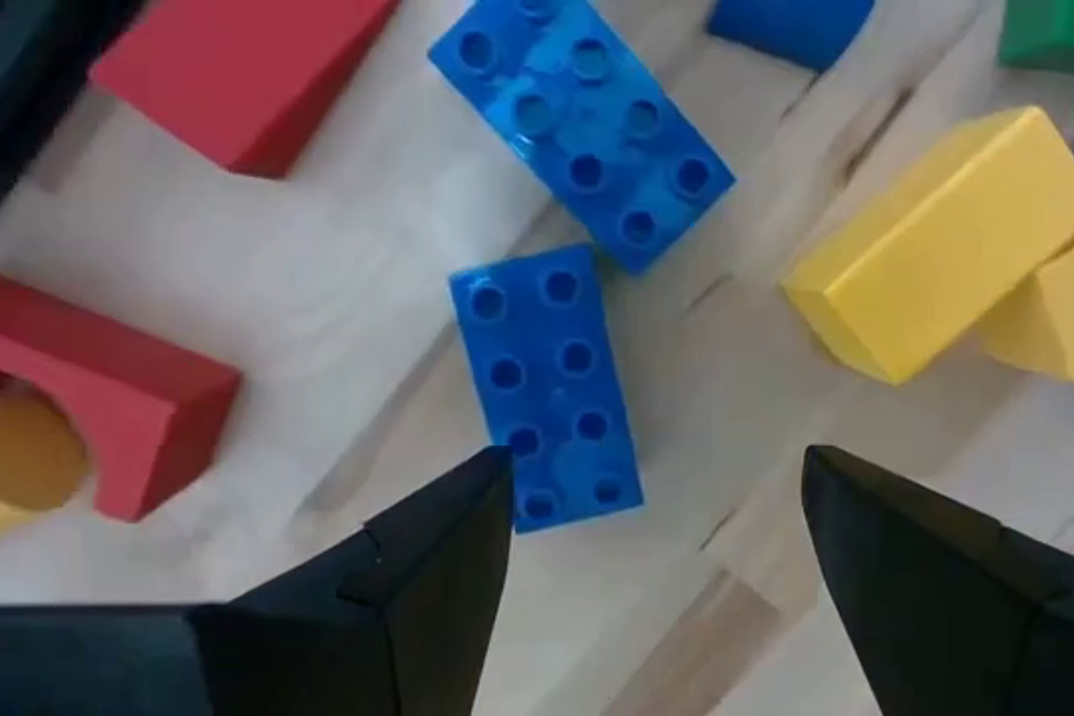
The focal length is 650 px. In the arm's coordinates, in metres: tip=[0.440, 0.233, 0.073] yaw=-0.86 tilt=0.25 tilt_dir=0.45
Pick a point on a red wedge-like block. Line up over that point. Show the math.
Red wedge-like block: at (247, 72)
Where the gripper would land: (633, 426)
Gap right in the image ≈ -0.079 m
Gap up in the image ≈ 0.076 m
Image right, in the arm's axes = (cos(yaw), sin(yaw)) = (cos(-0.86), sin(-0.86)) = (0.652, -0.758)
Image up, in the arm's axes = (-sin(yaw), cos(yaw)) = (0.758, 0.652)
Move = gap right × image right + gap up × image up = -0.079 × (0.652, -0.758) + 0.076 × (0.758, 0.652) = (0.006, 0.109) m
Target = tip + move = (0.440, 0.233) + (0.006, 0.109) = (0.446, 0.342) m
Distance to move = √(0.006² + 0.109²) = 0.109 m
Lined up before moving (within 0.02 m)? 0.109 ≥ 0.02, so no
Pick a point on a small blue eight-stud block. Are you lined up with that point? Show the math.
Small blue eight-stud block: at (551, 382)
Where the gripper would land: (633, 426)
Gap right in the image ≈ -0.019 m
Gap up in the image ≈ 0.011 m
Image right, in the arm's axes = (cos(yaw), sin(yaw)) = (cos(-0.86), sin(-0.86)) = (0.652, -0.758)
Image up, in the arm's axes = (-sin(yaw), cos(yaw)) = (0.758, 0.652)
Move = gap right × image right + gap up × image up = -0.019 × (0.652, -0.758) + 0.011 × (0.758, 0.652) = (-0.004, 0.022) m
Target = tip + move = (0.440, 0.233) + (-0.004, 0.022) = (0.436, 0.255) m
Distance to move = √((-0.004)² + 0.022²) = 0.022 m
Lined up (within 0.02 m)? 0.022 ≥ 0.02, so no
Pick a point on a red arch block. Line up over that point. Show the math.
Red arch block: at (78, 388)
Where the gripper would land: (633, 426)
Gap right in the image ≈ -0.113 m
Gap up in the image ≈ 0.013 m
Image right, in the arm's axes = (cos(yaw), sin(yaw)) = (cos(-0.86), sin(-0.86)) = (0.652, -0.758)
Image up, in the arm's axes = (-sin(yaw), cos(yaw)) = (0.758, 0.652)
Move = gap right × image right + gap up × image up = -0.113 × (0.652, -0.758) + 0.013 × (0.758, 0.652) = (-0.064, 0.094) m
Target = tip + move = (0.440, 0.233) + (-0.064, 0.094) = (0.376, 0.327) m
Distance to move = √((-0.064)² + 0.094²) = 0.114 m
Lined up before moving (within 0.02 m)? 0.114 ≥ 0.02, so no
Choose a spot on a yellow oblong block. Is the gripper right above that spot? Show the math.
Yellow oblong block: at (945, 237)
Where the gripper would land: (633, 426)
Gap right in the image ≈ 0.067 m
Gap up in the image ≈ 0.043 m
Image right, in the arm's axes = (cos(yaw), sin(yaw)) = (cos(-0.86), sin(-0.86)) = (0.652, -0.758)
Image up, in the arm's axes = (-sin(yaw), cos(yaw)) = (0.758, 0.652)
Move = gap right × image right + gap up × image up = 0.067 × (0.652, -0.758) + 0.043 × (0.758, 0.652) = (0.076, -0.023) m
Target = tip + move = (0.440, 0.233) + (0.076, -0.023) = (0.516, 0.210) m
Distance to move = √(0.076² + (-0.023)²) = 0.079 m
Lined up (within 0.02 m)? 0.079 ≥ 0.02, so no
